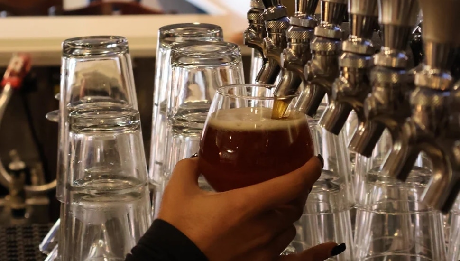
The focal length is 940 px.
object length the upside-down glass at pixel x=194, y=97 (mm):
165
the upside-down glass at pixel x=194, y=97 z-depth (mm):
845
the glass of beer at pixel x=251, y=138 width (real) (mm):
80
camera depth of the glass of beer at pixel x=251, y=138 (mm):
653
length of the empty glass at pixel x=91, y=84 (mm):
162
the empty glass at pixel x=91, y=84 grasp width (mm):
79
